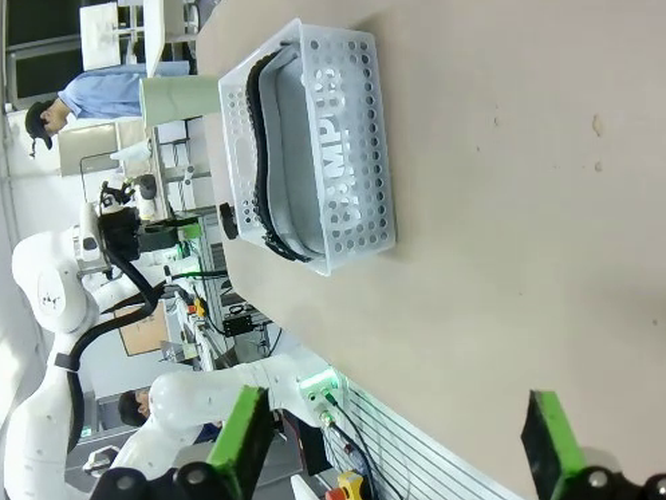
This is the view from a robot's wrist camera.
Q: which is deeper pixel <391, 357> or pixel <24, 386>
A: Pixel <24, 386>
Q: Estimate how far from the lens pixel <284, 314> is. Answer in cm.
A: Roughly 79.3cm
Q: Estimate the camera's range to pixel <2, 428>. Answer in cm.
A: Roughly 287.0cm
